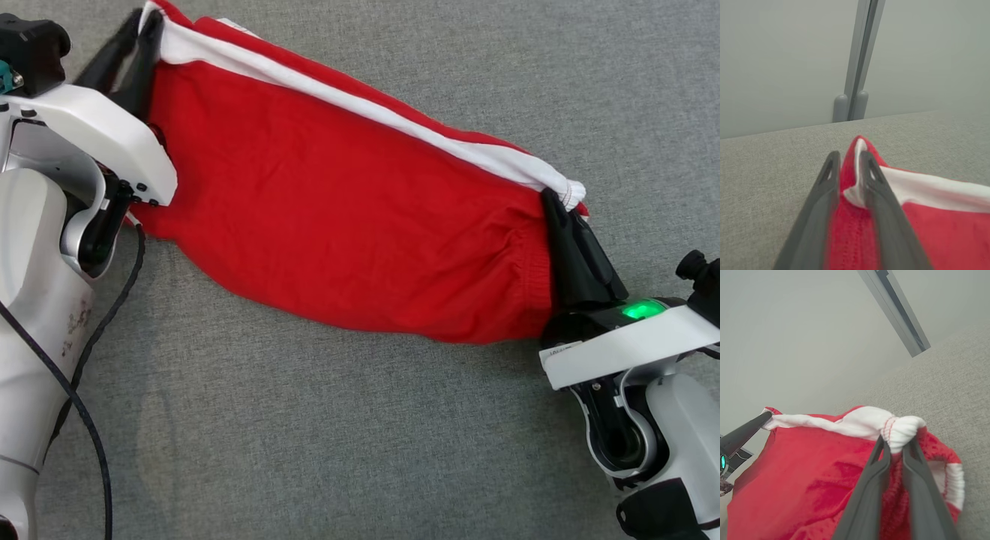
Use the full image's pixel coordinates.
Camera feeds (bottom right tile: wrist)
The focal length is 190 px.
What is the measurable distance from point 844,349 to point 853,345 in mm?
35

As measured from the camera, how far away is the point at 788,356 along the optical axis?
69.9 cm

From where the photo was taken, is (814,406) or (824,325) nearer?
(824,325)

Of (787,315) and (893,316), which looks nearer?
(893,316)

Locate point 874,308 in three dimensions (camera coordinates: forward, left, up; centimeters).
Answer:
(54.1, -5.4, 27.3)

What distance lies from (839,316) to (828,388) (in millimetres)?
262

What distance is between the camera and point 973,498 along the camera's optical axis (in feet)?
0.26

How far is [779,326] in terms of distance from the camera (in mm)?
644

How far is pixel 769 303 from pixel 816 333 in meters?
0.15

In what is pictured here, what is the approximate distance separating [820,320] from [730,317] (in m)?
0.29

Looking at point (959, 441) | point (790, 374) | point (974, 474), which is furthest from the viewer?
point (790, 374)

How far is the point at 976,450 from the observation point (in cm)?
9.5

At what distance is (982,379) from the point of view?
0.14 meters

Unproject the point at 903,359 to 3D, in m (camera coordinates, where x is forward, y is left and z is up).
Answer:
(0.605, -0.157, 0.150)

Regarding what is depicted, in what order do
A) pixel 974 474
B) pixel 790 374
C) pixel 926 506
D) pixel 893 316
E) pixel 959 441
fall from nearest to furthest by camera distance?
pixel 926 506 → pixel 974 474 → pixel 959 441 → pixel 893 316 → pixel 790 374

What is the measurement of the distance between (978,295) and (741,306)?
26.76 inches

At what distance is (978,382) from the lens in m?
0.14

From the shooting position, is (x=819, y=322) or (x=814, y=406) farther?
(x=814, y=406)

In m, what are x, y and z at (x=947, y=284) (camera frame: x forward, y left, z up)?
(0.463, -0.240, 0.316)

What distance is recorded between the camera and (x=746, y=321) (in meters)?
0.66

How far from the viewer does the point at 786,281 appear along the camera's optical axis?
1.843 feet

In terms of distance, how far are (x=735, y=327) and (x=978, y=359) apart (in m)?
0.74

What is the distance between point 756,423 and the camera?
1.032ft
